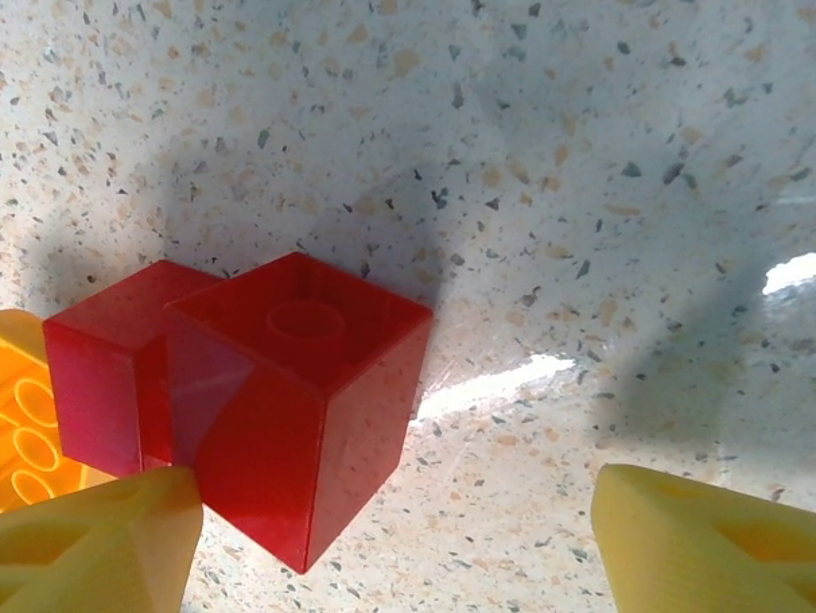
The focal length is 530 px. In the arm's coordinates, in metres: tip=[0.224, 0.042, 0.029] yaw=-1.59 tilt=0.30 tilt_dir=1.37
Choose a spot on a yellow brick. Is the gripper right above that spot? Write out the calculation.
Yellow brick: at (8, 411)
Going straight down, the gripper lands at: (413, 445)
Offset right in the picture ≈ -0.098 m
Offset up in the picture ≈ -0.005 m, after correcting for the viewing angle (in raw pixels, the point is above the landing spot)
Picture right, in the arm's axes = (cos(yaw), sin(yaw)) = (cos(-1.59), sin(-1.59)) = (-0.019, -1.000)
Picture up, in the arm's axes = (-sin(yaw), cos(yaw)) = (1.000, -0.019)
Move = offset right * picture right + offset up * picture up = -0.098 * (-0.019, -1.000) + (-0.005) * (1.000, -0.019) = (-0.003, 0.098) m
Target = tip + move = (0.224, 0.042) + (-0.003, 0.098) = (0.221, 0.140) m
Distance to move = sqrt((-0.003)^2 + 0.098^2) = 0.098 m
Lined up (within 0.02 m)? 0.098 >= 0.02, so no
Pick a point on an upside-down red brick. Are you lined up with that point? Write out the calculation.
Upside-down red brick: at (304, 398)
Going straight down, the gripper lands at: (413, 445)
Offset right in the picture ≈ -0.009 m
Offset up in the picture ≈ 0.027 m
Picture right, in the arm's axes = (cos(yaw), sin(yaw)) = (cos(-1.59), sin(-1.59)) = (-0.019, -1.000)
Picture up, in the arm's axes = (-sin(yaw), cos(yaw)) = (1.000, -0.019)
Move = offset right * picture right + offset up * picture up = -0.009 * (-0.019, -1.000) + 0.027 * (1.000, -0.019) = (0.027, 0.008) m
Target = tip + move = (0.224, 0.042) + (0.027, 0.008) = (0.251, 0.050) m
Distance to move = sqrt(0.027^2 + 0.008^2) = 0.028 m
Lined up (within 0.02 m)? 0.028 >= 0.02, so no
